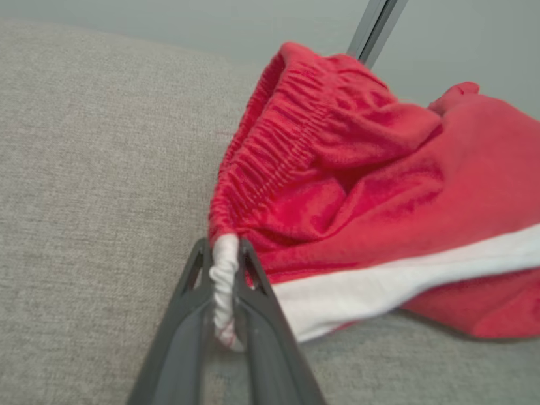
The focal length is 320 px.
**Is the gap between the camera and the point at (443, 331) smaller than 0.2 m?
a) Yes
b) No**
a

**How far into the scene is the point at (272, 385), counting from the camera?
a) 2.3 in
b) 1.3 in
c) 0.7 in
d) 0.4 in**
a

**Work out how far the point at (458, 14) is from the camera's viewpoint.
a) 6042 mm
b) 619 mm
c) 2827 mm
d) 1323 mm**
b

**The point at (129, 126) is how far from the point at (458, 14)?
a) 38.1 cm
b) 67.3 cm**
b

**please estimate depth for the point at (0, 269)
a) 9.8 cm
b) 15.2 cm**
a

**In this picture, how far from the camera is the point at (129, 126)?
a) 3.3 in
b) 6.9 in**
b

